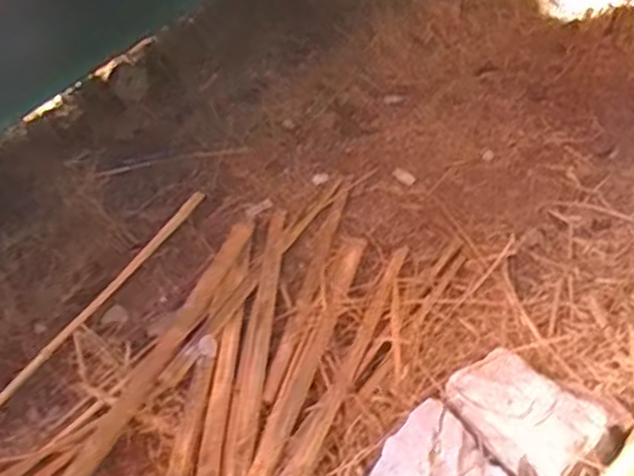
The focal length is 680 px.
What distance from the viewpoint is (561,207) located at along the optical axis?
113.7cm

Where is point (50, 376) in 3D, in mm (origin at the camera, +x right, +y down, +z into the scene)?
(-385, 201, 1011)

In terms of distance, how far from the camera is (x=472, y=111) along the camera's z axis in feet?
4.45

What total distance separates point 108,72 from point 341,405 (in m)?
1.04

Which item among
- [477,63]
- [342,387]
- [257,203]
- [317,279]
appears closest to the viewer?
[342,387]

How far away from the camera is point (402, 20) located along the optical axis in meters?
1.60

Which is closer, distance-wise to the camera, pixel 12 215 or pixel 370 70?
pixel 12 215

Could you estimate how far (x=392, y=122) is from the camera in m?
1.37

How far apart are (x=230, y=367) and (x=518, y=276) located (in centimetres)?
45.5

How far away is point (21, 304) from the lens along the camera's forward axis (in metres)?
1.11

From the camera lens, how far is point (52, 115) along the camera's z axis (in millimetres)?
1509

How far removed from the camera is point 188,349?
1.00 metres

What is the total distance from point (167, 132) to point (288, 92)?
26.8cm

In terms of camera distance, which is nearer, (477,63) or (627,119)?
(627,119)

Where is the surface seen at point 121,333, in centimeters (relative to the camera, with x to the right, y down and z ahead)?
(-29.7, 14.5, 105.5)

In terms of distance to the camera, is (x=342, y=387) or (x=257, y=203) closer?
(x=342, y=387)

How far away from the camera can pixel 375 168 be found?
4.195 ft

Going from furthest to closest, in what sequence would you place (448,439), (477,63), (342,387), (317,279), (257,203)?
(477,63) > (257,203) > (317,279) > (342,387) > (448,439)

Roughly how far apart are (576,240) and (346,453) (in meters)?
0.52

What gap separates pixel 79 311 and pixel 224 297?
0.22 metres

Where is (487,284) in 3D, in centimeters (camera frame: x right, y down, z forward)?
(25.7, 7.0, 100.5)

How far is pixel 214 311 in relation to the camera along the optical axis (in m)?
1.05

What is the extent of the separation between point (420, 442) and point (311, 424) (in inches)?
6.13
